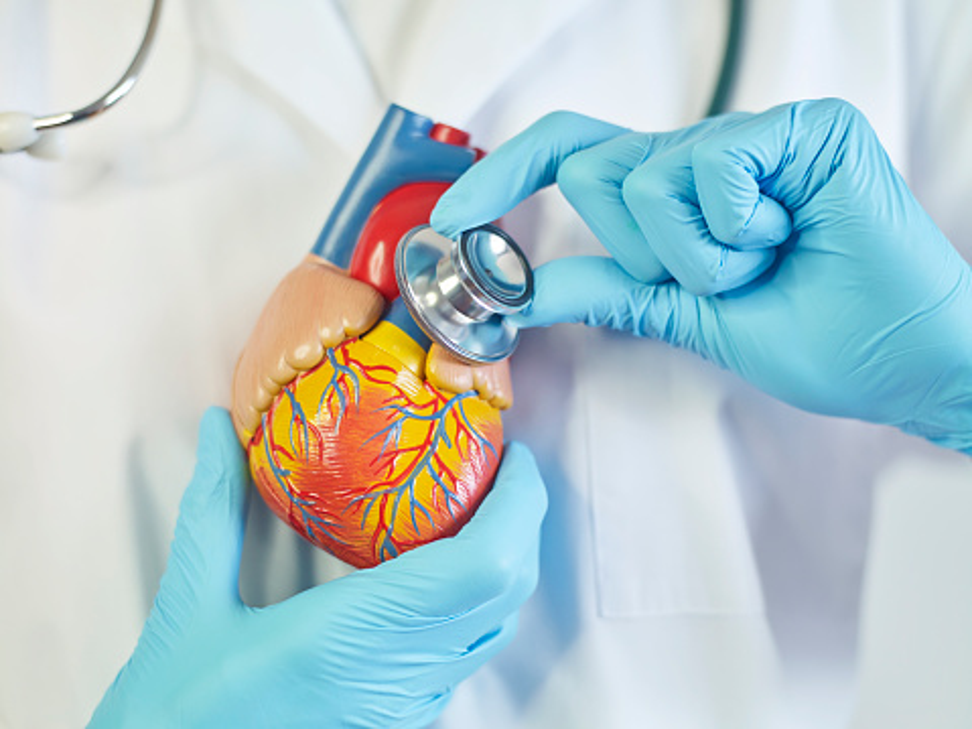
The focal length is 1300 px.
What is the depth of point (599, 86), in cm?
42.6
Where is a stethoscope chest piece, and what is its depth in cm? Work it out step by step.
Location: (465, 289)
Endpoints: (408, 232), (518, 340)
Span in pixels = √((518 − 408)² + (340 − 232)²) = 154 px
Actual span ≈ 4.3 cm
Depth = focal length × actual span / span in pixels = 1300 × 4.3 / 154 = 36.3 cm
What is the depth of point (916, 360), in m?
0.369
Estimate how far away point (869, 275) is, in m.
0.363
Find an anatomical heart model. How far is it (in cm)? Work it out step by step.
Location: (368, 374)
Endpoints: (356, 565), (392, 106)
Span in pixels = √((392 − 356)² + (565 − 106)²) = 460 px
Actual span ≈ 13.5 cm
Depth = focal length × actual span / span in pixels = 1300 × 13.5 / 460 = 38.2 cm
